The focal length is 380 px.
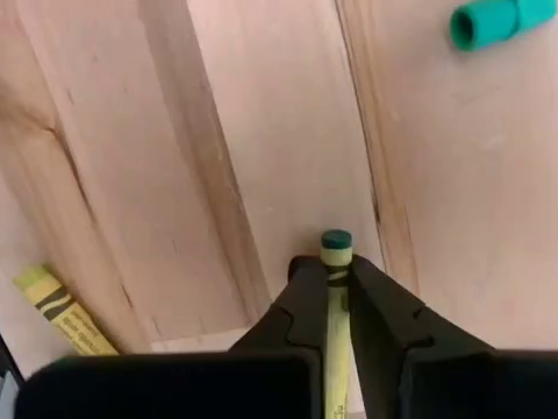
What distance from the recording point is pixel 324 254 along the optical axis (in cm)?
9.8

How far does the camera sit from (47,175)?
4.10 inches

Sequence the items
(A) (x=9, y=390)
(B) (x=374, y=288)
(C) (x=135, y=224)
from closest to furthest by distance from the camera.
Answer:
(B) (x=374, y=288) → (C) (x=135, y=224) → (A) (x=9, y=390)

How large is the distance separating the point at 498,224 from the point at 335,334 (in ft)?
0.170

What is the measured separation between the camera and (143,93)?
94 millimetres

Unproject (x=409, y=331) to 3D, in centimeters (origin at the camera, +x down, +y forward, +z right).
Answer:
(2.1, 6.3, 2.3)

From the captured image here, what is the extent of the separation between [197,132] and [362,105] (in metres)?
0.041

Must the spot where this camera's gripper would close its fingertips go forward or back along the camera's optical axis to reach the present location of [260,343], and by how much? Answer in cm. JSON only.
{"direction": "back", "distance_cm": 4.8}

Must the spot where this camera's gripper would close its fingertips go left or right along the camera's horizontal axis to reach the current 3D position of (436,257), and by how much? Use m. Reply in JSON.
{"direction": "right", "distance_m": 0.022}

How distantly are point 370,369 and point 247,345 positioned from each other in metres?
0.033

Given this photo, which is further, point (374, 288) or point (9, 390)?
point (9, 390)

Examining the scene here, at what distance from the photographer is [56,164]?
0.103 metres

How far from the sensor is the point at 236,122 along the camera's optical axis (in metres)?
0.094

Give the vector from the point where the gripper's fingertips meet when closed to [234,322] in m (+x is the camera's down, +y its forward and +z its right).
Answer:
(0.014, 0.003, -0.032)

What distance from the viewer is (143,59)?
3.63 inches

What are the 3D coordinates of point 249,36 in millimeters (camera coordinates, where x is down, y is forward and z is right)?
(-40, 87, -7)

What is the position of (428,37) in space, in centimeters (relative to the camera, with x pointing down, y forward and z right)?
(-3.9, 8.2, 3.4)

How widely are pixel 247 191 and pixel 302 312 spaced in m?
0.039

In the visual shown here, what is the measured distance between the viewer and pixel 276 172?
96 millimetres

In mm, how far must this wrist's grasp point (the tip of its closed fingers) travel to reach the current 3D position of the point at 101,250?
69

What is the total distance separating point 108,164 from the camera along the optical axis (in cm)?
10.1

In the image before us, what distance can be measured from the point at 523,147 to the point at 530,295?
0.134 feet

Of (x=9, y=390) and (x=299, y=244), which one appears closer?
(x=299, y=244)

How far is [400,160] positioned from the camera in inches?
3.59

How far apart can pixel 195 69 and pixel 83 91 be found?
0.029 metres

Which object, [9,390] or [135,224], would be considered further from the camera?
[9,390]

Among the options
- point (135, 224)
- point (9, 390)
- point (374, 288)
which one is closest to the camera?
point (374, 288)
